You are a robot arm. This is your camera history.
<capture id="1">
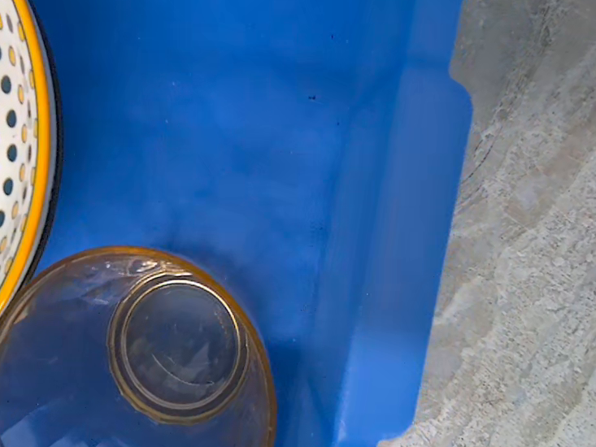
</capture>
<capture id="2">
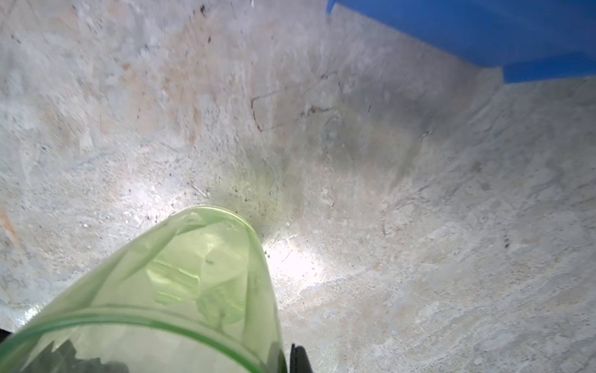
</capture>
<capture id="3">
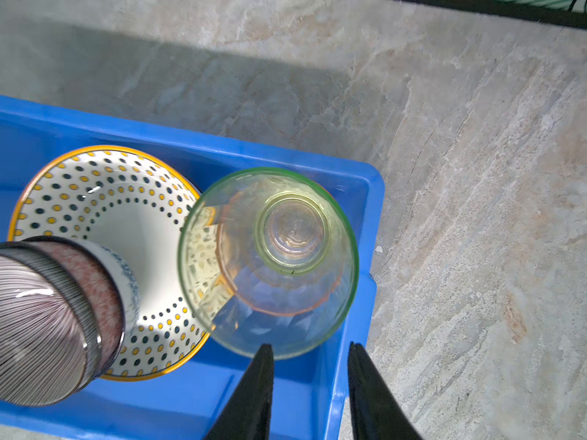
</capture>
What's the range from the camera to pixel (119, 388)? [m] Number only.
0.247
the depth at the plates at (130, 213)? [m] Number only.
0.256
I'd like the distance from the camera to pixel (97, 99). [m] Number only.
0.291
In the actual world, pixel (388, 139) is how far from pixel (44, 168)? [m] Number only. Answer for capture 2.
0.231
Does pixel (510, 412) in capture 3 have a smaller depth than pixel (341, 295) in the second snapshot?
nope
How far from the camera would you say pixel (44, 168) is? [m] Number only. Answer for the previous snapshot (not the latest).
0.180
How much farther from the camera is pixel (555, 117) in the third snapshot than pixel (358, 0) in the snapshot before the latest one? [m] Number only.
0.107
